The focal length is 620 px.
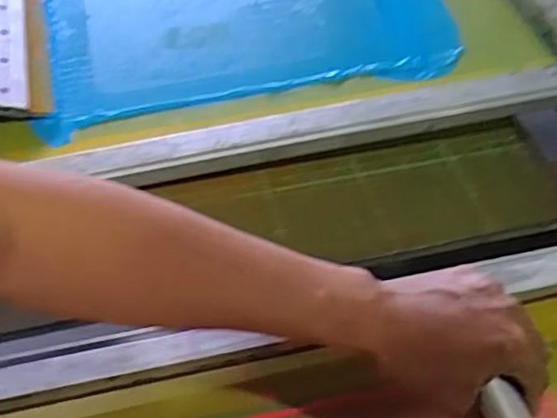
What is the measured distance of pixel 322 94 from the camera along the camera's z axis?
0.67m

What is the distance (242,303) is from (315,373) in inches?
6.89

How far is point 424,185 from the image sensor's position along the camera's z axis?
66.0 centimetres

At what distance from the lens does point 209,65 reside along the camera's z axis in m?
0.71

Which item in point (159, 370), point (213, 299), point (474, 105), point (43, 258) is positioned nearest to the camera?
point (43, 258)

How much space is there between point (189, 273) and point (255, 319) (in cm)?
5.5

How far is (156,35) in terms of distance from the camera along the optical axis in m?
0.75

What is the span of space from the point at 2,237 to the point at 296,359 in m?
0.29

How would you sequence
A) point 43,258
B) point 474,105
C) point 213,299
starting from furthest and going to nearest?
point 474,105 > point 213,299 > point 43,258

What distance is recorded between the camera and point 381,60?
0.72 metres

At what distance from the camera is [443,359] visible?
0.41 metres

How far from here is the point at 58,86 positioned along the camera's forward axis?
2.256ft

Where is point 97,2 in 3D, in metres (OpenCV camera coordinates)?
(-0.238, -0.271, 0.783)

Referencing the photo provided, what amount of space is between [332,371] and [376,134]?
0.809ft

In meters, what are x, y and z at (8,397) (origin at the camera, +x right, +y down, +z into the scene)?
(-0.210, 0.146, 0.465)

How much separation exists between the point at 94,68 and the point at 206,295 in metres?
0.45

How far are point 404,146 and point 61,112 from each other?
37.8 centimetres

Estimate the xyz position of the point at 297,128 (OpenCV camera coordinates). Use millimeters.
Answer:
(18, -83, 630)

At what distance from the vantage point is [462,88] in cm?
65.5

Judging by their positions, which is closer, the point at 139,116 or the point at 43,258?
the point at 43,258

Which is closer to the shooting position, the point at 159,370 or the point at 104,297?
the point at 104,297

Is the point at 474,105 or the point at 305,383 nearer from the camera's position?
the point at 305,383

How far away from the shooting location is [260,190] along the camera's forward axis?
631 mm
